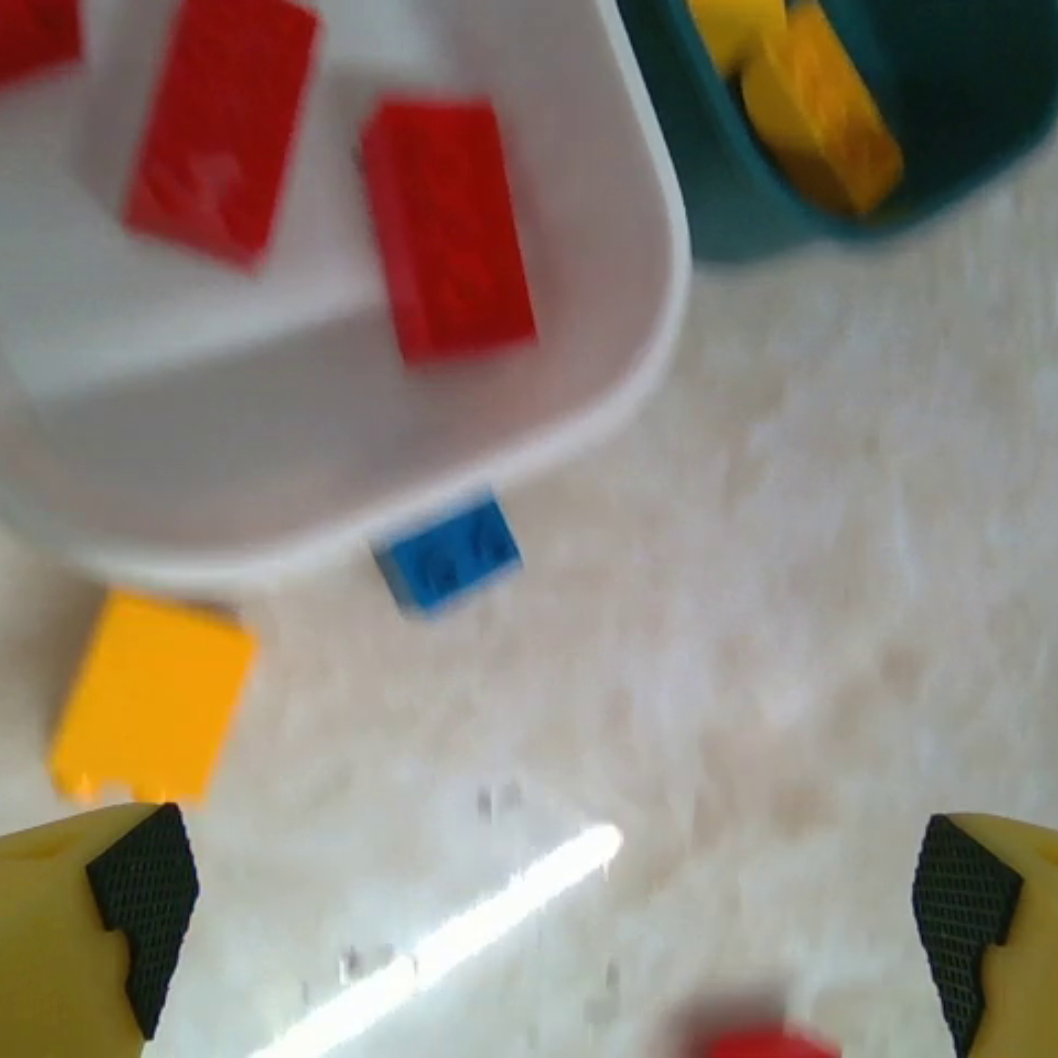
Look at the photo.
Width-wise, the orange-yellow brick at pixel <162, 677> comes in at 3 cm.
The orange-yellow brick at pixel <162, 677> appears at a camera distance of 18 cm.
